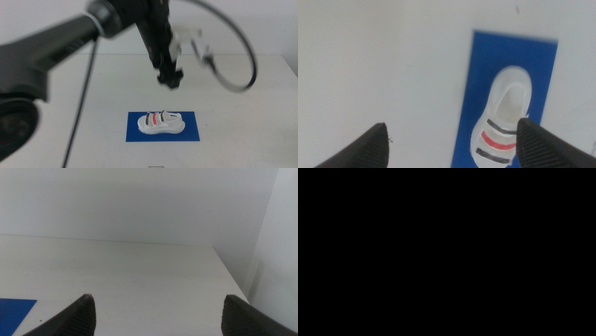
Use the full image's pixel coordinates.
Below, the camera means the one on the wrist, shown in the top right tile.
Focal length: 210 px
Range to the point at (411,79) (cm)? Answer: 29.1
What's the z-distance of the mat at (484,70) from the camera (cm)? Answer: 27.0
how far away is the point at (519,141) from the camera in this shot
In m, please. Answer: 0.116
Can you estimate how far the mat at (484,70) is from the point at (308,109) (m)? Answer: 0.277
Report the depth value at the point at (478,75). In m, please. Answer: 0.272
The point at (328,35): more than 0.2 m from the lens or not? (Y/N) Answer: Y.
